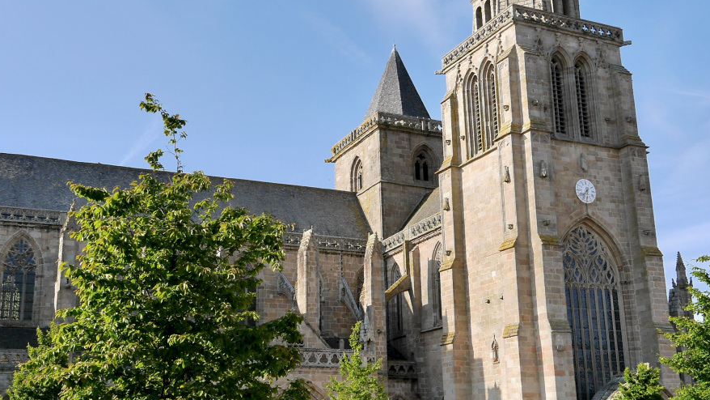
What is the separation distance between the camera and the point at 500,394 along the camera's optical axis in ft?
108

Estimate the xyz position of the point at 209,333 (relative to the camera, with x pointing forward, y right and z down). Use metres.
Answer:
(13.48, -2.46, 2.24)

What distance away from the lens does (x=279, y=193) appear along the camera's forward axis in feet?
155

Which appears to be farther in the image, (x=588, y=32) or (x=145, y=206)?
(x=588, y=32)

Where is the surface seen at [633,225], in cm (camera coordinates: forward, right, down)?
(3598, 1217, 113)

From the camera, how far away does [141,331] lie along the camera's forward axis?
1316cm

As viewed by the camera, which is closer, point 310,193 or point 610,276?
point 610,276

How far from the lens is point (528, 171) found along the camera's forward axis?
3435 cm

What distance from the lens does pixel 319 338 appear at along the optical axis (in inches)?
1387

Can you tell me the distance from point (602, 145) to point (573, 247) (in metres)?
5.12

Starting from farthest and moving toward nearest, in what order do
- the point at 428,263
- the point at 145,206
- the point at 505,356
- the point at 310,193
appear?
the point at 310,193 → the point at 428,263 → the point at 505,356 → the point at 145,206

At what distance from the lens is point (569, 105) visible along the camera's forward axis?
37.5 meters

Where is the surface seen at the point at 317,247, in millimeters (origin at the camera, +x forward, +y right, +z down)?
(39792, -1864, 2339)

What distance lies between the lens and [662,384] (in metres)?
32.6

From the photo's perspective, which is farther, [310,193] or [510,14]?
[310,193]

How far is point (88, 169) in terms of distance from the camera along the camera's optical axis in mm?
42110

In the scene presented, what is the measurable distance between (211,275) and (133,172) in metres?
31.3

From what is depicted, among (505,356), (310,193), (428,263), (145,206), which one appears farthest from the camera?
(310,193)

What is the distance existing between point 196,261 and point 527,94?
24279 mm

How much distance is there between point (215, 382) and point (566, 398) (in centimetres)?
2056

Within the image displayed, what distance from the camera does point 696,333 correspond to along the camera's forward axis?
21.4m

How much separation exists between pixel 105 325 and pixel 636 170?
1124 inches

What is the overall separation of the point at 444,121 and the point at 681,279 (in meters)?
13.1
